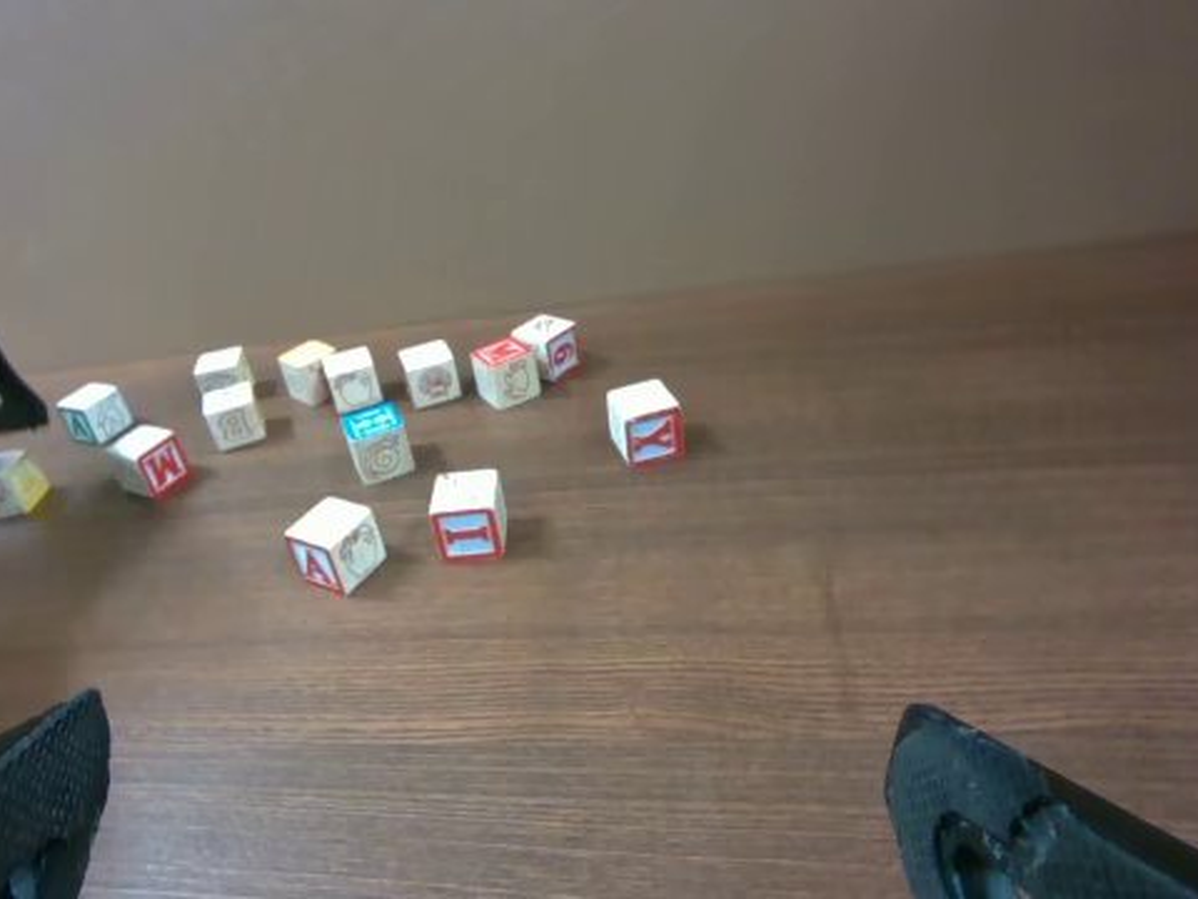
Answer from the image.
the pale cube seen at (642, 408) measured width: 3.7 cm
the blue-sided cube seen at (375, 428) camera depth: 43.2 cm
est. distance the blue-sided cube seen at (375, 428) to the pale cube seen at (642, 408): 14.0 cm
